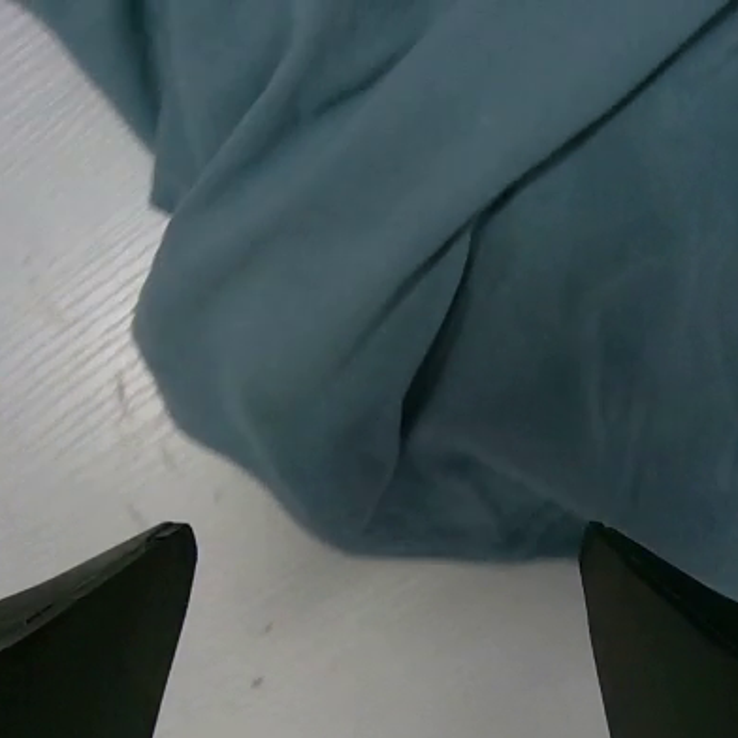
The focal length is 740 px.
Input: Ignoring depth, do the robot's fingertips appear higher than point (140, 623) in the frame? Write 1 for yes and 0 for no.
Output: 1
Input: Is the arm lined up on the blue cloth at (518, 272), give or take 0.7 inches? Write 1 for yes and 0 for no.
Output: 0
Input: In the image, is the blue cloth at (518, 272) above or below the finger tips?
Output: above
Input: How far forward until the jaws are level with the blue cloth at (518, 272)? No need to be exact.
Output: 4 inches
